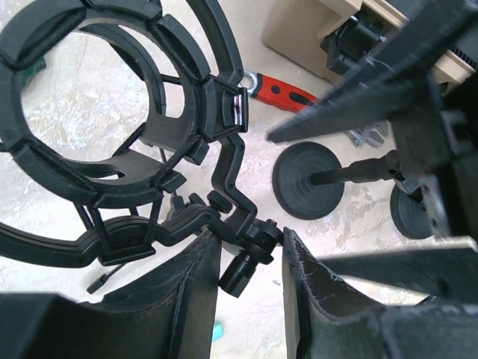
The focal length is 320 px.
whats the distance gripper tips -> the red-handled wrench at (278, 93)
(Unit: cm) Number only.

32.1

